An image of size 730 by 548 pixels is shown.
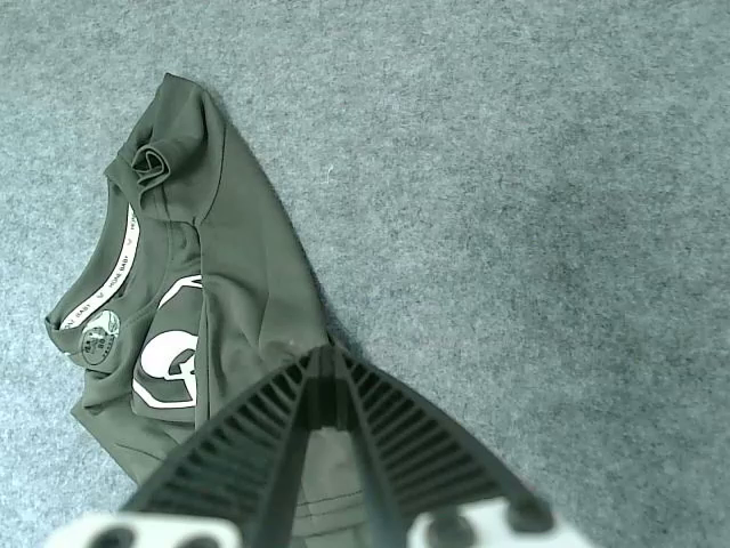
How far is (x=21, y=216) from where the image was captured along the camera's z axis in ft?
1.25

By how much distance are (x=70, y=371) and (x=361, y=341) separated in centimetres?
20.0

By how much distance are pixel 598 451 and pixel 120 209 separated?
13.44 inches

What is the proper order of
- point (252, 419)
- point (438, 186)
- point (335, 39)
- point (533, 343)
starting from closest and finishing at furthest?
point (252, 419) < point (533, 343) < point (438, 186) < point (335, 39)

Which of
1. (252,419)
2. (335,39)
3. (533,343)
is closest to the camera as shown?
(252,419)

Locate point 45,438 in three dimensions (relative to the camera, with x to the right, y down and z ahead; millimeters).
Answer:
(-211, 108, 342)

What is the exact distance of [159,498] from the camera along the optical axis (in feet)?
0.26

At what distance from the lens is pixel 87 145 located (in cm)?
38.3

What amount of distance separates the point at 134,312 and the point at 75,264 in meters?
0.07

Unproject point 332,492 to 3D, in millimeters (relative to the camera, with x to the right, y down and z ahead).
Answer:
(-18, 128, 306)

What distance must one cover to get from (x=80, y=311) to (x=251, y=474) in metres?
0.30

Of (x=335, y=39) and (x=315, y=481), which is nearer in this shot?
(x=315, y=481)

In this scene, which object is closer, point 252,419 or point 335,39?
point 252,419

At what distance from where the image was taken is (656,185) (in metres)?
0.31

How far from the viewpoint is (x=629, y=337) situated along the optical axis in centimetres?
29.6

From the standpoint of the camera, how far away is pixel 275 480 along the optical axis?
84mm

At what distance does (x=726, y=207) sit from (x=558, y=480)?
186mm

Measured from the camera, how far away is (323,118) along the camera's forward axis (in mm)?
356

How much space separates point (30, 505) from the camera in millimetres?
334

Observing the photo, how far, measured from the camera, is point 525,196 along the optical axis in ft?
1.06

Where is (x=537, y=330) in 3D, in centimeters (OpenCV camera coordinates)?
(10.3, 3.3, 30.5)

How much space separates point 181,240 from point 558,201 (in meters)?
0.24

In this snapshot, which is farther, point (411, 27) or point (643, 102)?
point (411, 27)
